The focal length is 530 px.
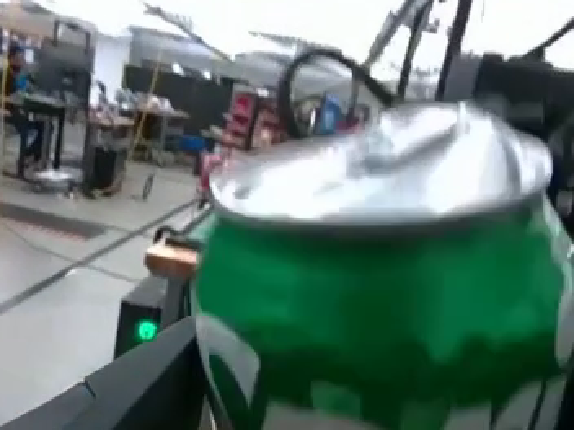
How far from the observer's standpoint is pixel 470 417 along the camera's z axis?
2.73 inches

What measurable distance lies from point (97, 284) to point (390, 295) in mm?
3535

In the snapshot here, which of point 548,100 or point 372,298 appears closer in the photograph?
point 372,298

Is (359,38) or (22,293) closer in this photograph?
(22,293)

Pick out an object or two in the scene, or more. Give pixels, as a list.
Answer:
- lid (393, 173)

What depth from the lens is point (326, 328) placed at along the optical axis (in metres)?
0.069

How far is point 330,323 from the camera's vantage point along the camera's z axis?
69mm

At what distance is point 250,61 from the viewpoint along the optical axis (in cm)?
538.5

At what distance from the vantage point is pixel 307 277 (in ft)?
0.230

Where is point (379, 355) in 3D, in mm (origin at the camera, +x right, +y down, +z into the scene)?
(12, 18, 68)

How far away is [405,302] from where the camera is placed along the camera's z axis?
0.222 ft

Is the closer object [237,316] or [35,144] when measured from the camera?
[237,316]

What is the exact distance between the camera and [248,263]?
0.243ft

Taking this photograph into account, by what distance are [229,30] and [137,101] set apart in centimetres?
118.9

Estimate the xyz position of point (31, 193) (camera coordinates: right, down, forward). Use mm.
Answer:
(-2463, -209, 5111)

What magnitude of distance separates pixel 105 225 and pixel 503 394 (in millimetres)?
4796

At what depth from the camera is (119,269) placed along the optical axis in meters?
3.659
